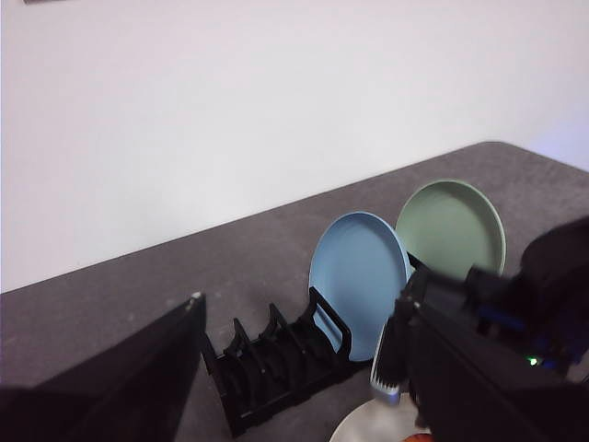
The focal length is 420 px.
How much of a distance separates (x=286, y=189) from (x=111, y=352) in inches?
34.79

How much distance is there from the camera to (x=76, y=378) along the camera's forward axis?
0.269 feet

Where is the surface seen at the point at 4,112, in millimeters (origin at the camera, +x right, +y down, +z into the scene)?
(-472, -173, 664)

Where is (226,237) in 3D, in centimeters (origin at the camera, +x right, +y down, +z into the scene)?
(-15.9, 3.3, 88.6)

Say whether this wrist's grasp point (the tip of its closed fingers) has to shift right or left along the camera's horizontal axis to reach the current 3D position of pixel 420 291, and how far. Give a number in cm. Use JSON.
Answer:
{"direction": "right", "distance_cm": 9.3}

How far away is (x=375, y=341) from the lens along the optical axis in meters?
0.544

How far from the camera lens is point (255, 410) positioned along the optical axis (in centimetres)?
51.1

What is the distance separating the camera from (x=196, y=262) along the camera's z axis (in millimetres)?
816

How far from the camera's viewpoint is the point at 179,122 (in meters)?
0.790

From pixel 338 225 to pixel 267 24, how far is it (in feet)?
1.388

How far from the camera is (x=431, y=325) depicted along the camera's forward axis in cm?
10.5

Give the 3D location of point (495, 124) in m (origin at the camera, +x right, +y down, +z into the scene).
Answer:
(0.538, -0.269, 1.166)

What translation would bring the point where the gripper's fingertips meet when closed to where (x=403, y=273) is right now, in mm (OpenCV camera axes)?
(126, 36, 383)

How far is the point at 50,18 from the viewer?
634mm

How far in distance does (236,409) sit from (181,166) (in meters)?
0.502

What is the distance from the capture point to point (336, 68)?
881 mm

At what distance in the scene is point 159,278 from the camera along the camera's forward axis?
0.784 m

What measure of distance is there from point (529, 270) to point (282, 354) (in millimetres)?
371

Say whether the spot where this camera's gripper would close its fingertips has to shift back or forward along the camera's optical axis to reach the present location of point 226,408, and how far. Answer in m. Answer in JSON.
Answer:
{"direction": "forward", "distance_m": 0.351}

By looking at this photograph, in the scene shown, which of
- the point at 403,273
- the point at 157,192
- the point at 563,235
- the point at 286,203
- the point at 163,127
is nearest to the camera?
the point at 563,235

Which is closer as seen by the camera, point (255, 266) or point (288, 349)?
point (288, 349)

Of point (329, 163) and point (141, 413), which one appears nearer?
point (141, 413)

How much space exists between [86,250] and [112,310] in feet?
0.578

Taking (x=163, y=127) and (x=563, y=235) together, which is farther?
(x=163, y=127)

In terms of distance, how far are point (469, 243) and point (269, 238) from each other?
0.408 metres

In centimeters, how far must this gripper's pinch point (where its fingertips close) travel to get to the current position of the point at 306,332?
50.0

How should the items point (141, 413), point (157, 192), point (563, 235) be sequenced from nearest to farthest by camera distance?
point (141, 413)
point (563, 235)
point (157, 192)
